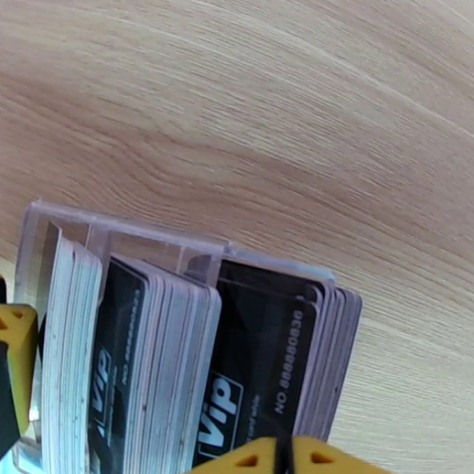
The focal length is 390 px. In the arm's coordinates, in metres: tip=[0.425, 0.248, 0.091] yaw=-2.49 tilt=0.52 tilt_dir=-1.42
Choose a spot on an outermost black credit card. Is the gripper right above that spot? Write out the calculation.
Outermost black credit card: at (268, 312)
Going straight down, the gripper lands at: (236, 365)
Gap right in the image ≈ -0.002 m
Gap up in the image ≈ 0.035 m
Image right, in the arm's axes = (cos(yaw), sin(yaw)) = (cos(-2.49), sin(-2.49)) = (-0.795, -0.606)
Image up, in the arm's axes = (-sin(yaw), cos(yaw)) = (0.606, -0.795)
Move = gap right * image right + gap up * image up = -0.002 * (-0.795, -0.606) + 0.035 * (0.606, -0.795) = (0.023, -0.027) m
New position = tip + move = (0.425, 0.248) + (0.023, -0.027) = (0.448, 0.221) m
Distance to move = sqrt(0.023^2 + (-0.027)^2) = 0.035 m
Lined up (within 0.02 m)? 0.035 >= 0.02, so no
